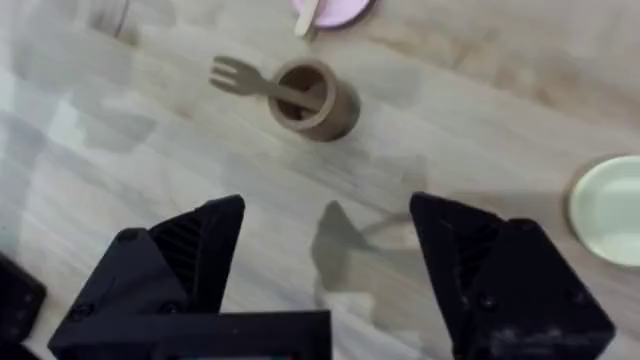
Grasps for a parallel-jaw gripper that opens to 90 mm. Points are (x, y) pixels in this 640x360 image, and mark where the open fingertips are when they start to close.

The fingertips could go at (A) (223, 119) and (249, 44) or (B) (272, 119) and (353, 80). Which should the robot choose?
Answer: B

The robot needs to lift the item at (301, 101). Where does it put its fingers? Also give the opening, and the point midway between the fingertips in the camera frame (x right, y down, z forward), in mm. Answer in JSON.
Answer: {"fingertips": [[286, 141], [316, 56]], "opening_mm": 79, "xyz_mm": [-20, -66, 320]}

